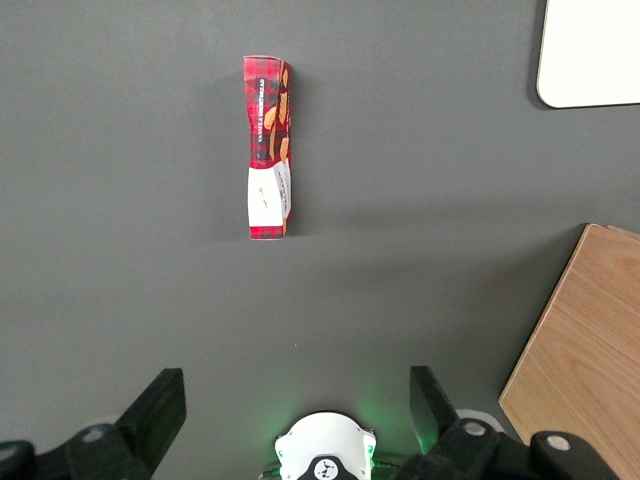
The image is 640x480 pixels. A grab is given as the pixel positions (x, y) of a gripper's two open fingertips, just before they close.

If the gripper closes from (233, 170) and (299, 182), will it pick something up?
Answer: Yes

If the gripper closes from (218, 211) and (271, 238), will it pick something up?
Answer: No

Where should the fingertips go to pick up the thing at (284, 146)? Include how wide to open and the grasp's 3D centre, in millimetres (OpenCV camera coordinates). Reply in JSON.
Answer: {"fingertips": [[235, 157], [293, 157]], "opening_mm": 70, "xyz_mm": [-70, -106, 466]}

